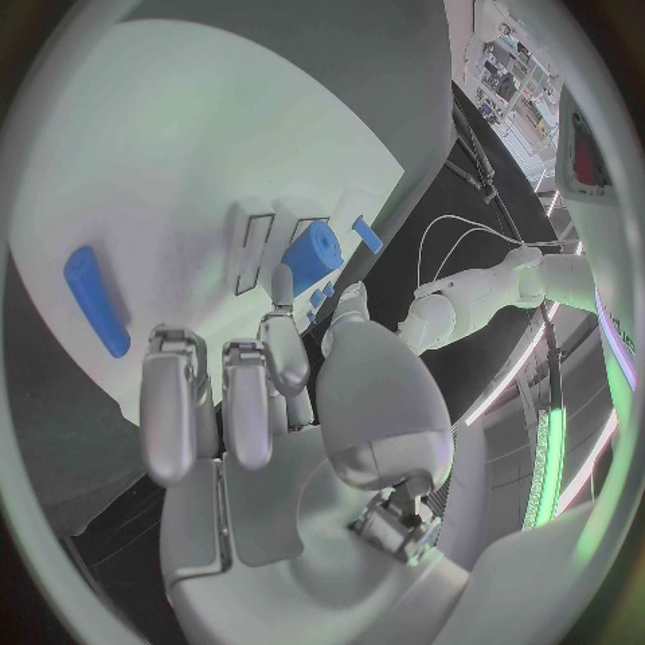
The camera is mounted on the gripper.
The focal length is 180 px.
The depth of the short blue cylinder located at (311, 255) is 11.6 centimeters.
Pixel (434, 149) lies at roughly 27.7 centimeters from the camera.
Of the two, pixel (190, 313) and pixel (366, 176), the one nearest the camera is pixel (190, 313).
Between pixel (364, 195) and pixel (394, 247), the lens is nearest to pixel (364, 195).
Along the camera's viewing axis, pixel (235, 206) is 8.9 centimeters out.
